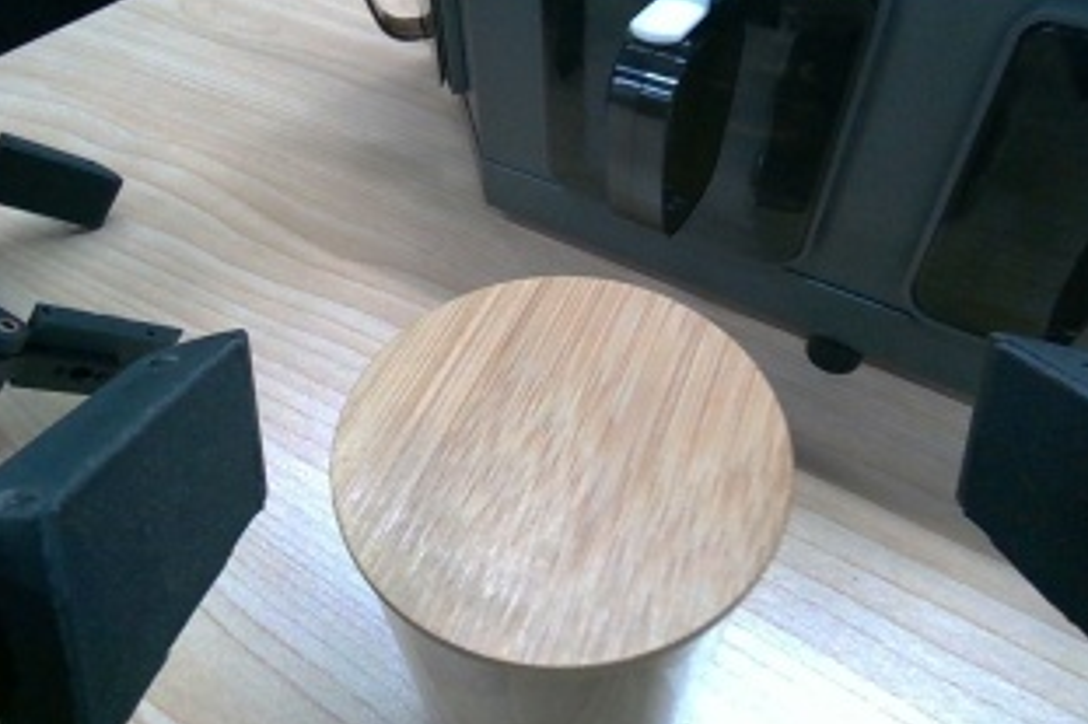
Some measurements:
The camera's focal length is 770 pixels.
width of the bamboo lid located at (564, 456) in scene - 6.1 centimetres.
